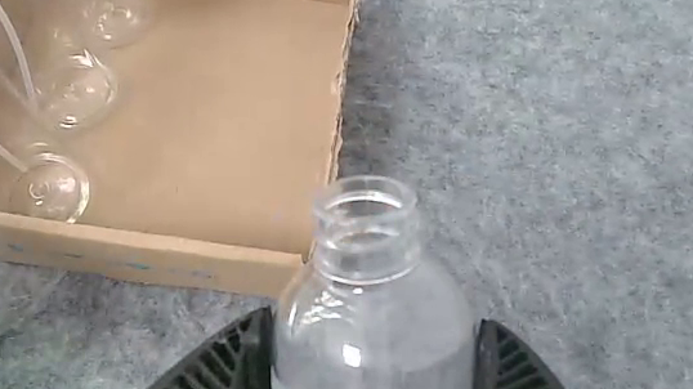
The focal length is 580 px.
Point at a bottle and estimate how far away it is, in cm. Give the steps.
Location: (374, 325)
Endpoints: (276, 372), (473, 356)
Size in the image = √((473 - 276)² + (372 - 356)²) = 198 px
Real size ≈ 4.4 cm
Distance = focal length · real size / size in the image = 580 · 4.4 / 198 = 12.9 cm
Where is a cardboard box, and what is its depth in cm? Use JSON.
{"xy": [217, 148], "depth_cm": 28.1}
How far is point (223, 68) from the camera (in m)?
0.297
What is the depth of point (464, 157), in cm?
28.5
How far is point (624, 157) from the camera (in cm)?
28.8
